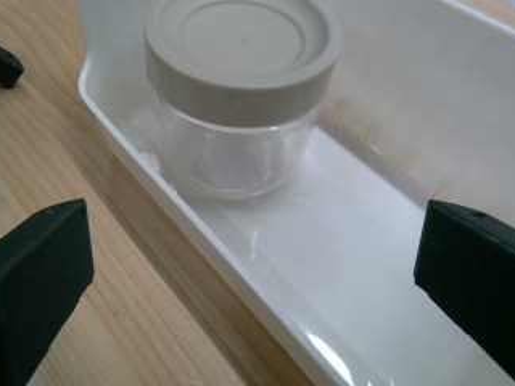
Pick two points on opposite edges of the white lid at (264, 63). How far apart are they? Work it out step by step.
True span ≈ 6.9 cm
Edge pixels: (148, 63), (333, 63)
Span in pixels = 333 - 148 = 185 px
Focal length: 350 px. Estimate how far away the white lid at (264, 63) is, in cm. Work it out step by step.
Depth = focal length × true span / span in pixels = 350 × 6.9 / 185 = 13.1 cm
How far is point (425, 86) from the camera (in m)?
0.18
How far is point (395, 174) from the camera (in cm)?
20.8
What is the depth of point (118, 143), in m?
0.17
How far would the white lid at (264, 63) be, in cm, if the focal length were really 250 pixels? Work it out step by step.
Depth = focal length × true span / span in pixels = 250 × 6.9 / 185 = 9.3 cm
